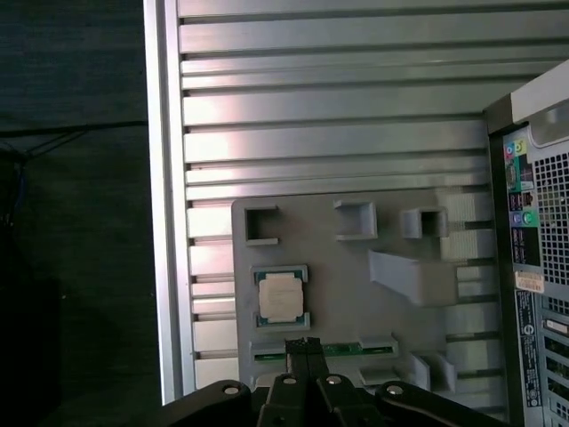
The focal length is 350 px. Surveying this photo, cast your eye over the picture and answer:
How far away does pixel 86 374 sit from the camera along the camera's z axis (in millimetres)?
1186

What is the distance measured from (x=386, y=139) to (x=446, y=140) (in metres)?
0.066

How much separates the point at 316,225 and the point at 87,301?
1122mm

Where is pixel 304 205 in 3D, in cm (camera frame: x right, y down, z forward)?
(2.3, -1.3, 37.1)

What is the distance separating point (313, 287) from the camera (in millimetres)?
368

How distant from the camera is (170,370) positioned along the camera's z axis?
368mm

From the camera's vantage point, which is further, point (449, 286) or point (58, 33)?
point (58, 33)

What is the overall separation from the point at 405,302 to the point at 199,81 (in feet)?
1.059

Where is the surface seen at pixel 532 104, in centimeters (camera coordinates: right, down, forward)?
(21.6, -9.8, 30.2)

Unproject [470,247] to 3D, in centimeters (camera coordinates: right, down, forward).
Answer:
(20.3, 3.3, 37.8)

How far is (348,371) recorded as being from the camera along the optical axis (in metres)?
0.364

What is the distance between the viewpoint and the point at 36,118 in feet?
4.079

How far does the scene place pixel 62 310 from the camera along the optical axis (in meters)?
1.195

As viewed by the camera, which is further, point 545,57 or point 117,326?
point 117,326

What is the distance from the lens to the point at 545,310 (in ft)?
1.107

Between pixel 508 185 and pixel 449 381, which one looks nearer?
pixel 449 381

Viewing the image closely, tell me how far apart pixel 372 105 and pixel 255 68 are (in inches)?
5.24

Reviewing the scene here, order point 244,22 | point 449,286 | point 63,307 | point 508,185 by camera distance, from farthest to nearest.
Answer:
1. point 63,307
2. point 244,22
3. point 508,185
4. point 449,286

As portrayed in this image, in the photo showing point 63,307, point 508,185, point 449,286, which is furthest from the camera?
point 63,307

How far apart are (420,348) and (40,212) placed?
1.308m

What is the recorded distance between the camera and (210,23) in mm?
383

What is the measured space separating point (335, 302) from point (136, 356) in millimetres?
1068

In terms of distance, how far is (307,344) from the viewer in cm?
15.7
